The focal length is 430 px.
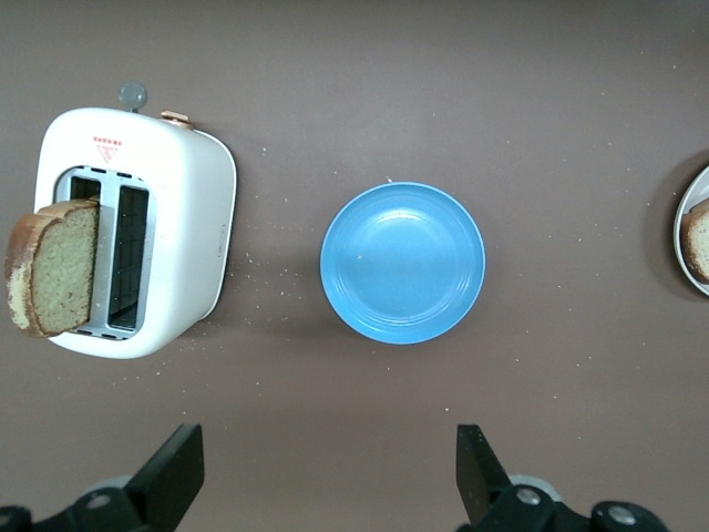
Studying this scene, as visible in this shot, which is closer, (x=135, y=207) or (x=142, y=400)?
(x=135, y=207)

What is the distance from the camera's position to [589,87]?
505mm

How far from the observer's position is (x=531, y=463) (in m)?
0.595

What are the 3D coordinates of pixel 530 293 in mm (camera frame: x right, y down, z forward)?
(221, 29, 550)

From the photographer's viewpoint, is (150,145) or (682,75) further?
(682,75)

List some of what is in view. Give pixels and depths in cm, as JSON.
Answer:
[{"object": "white toaster", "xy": [188, 212], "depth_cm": 38.0}, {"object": "blue plate", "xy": [402, 263], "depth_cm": 53.3}]

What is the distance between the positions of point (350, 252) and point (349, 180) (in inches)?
3.44

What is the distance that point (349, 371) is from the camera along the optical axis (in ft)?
1.857

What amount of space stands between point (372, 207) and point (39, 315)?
34.0cm

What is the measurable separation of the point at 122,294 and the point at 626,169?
1.930ft

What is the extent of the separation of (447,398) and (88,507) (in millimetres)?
522

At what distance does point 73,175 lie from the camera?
363 millimetres

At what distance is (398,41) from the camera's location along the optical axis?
493 millimetres

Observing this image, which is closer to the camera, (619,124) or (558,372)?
(619,124)

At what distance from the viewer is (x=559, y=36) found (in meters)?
0.495

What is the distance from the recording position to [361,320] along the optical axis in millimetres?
538

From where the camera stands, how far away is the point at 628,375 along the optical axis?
1.878 feet

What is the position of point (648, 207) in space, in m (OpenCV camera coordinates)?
(0.363, -0.079, 0.532)
